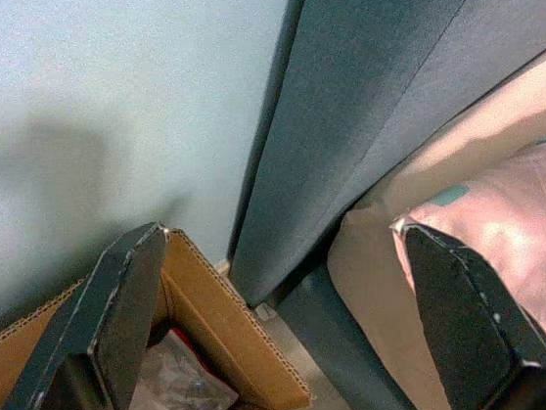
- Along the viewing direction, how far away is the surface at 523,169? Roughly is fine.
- Around 38 cm.
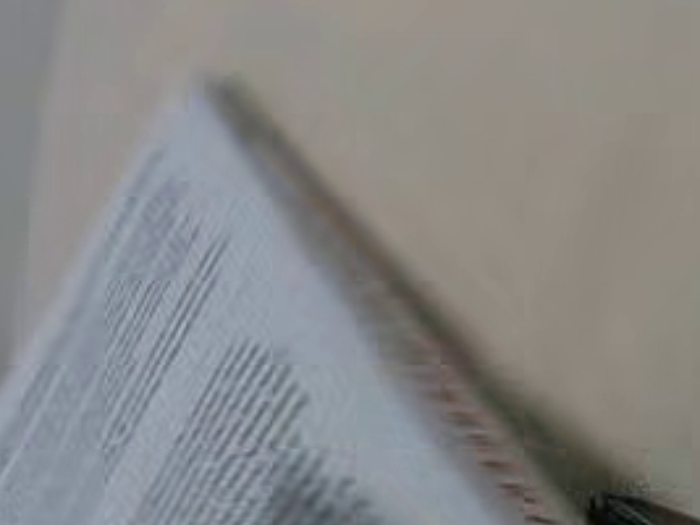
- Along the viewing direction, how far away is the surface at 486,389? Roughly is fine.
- Around 13 cm.
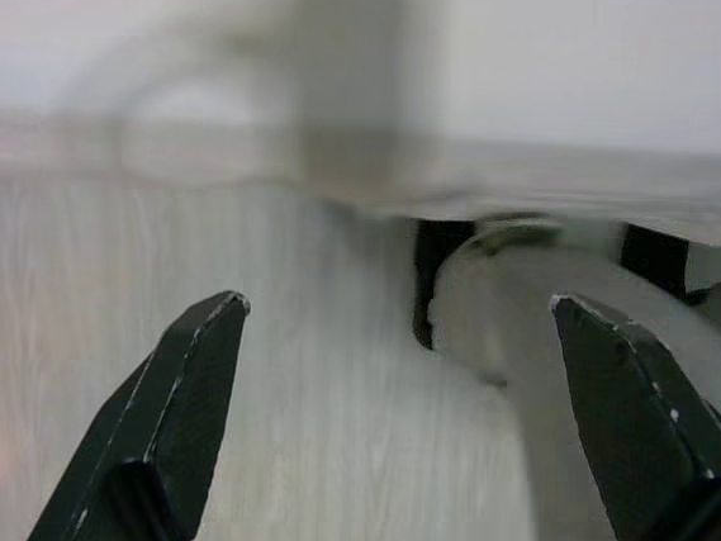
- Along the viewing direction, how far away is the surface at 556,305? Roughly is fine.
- Around 11 cm.
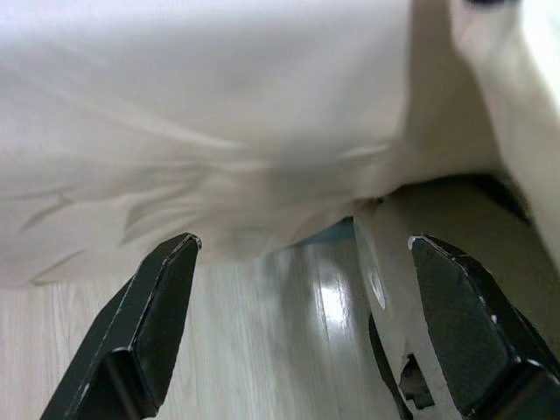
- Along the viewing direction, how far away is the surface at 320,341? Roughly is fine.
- Around 50 cm.
